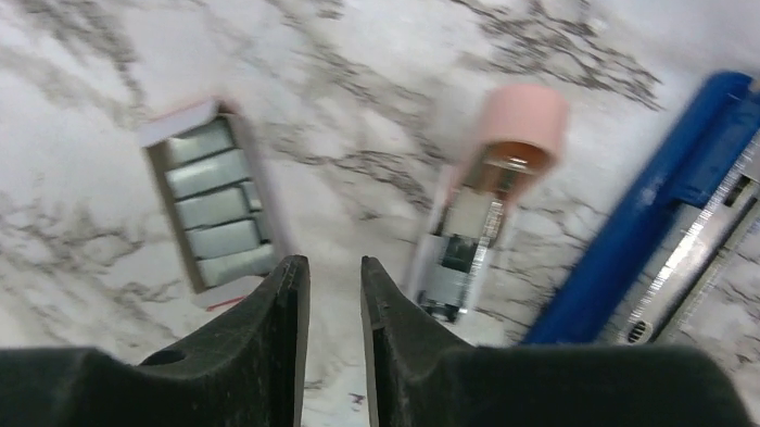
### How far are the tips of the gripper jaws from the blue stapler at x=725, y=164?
12.7cm

